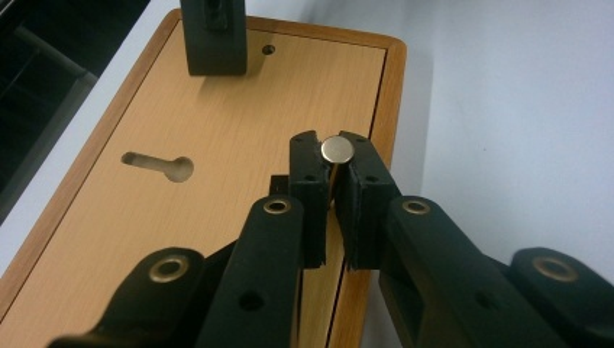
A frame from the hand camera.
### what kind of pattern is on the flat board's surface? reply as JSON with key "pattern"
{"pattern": "wood grain"}

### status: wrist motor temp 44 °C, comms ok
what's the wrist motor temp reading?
44 °C

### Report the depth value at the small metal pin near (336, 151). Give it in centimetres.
9.3

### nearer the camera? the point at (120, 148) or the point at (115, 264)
point at (115, 264)

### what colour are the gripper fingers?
black

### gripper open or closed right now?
closed on a small metal object

